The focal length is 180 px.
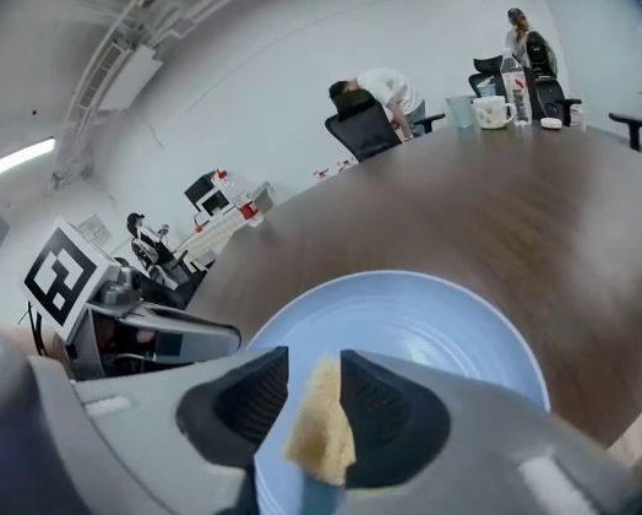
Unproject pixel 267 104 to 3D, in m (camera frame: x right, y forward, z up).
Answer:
(-0.673, 1.993, 2.025)

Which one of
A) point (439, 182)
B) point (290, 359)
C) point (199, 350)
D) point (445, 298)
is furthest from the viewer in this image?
point (439, 182)

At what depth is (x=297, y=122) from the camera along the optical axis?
6.956 feet

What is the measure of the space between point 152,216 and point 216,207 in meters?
2.422

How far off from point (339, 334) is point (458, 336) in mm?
112

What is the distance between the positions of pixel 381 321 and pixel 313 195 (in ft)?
1.737

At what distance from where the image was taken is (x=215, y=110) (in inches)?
78.01

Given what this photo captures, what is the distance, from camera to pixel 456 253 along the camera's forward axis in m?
0.193

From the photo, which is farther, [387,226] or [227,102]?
[227,102]

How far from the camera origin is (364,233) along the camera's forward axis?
30.9 centimetres

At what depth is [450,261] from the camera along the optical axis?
0.189 m

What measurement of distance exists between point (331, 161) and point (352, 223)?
2.367 m

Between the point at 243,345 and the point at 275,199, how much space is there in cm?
268.3

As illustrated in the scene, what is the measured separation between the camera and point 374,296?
0.654 ft

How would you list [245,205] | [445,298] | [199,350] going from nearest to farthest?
1. [199,350]
2. [445,298]
3. [245,205]

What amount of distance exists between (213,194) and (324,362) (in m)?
2.018

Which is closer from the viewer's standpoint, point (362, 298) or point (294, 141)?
point (362, 298)

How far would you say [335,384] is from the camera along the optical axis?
148mm

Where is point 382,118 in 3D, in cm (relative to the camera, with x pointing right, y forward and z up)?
(54.1, 133.9, 117.8)

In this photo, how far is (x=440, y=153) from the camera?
415mm

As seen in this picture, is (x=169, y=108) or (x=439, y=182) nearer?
(x=439, y=182)

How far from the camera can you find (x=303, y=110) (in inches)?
80.53

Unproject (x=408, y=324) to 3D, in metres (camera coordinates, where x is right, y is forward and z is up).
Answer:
(0.083, 0.162, -0.062)
